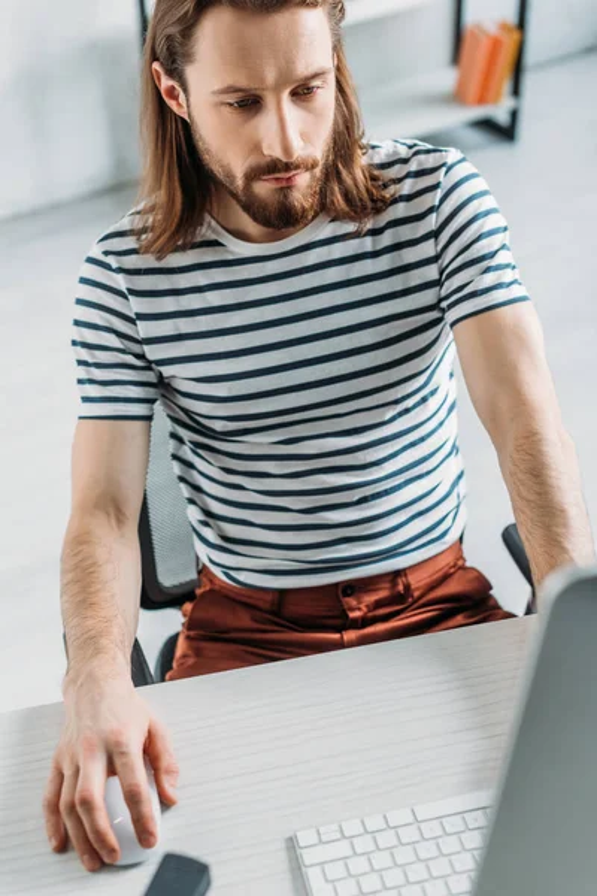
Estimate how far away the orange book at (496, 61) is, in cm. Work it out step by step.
Edge pixels: (504, 31), (491, 104)
Real size ≈ 19.7 cm
Size in the image = √((504 - 491)² + (104 - 31)²) = 74 px
Focal length ≈ 1720 px
Distance = focal length · real size / size in the image = 1720 · 19.7 / 74 = 457.9 cm
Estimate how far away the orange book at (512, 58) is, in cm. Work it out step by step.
Edge pixels: (504, 21), (503, 97)
Real size ≈ 20.0 cm
Size in the image = √((504 - 503)² + (97 - 21)²) = 76 px
Distance = focal length · real size / size in the image = 1720 · 20.0 / 76 = 452.6 cm
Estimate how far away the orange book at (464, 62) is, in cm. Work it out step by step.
Edge pixels: (468, 28), (461, 103)
Real size ≈ 20.4 cm
Size in the image = √((468 - 461)² + (103 - 28)²) = 75 px
Distance = focal length · real size / size in the image = 1720 · 20.4 / 75 = 467.8 cm
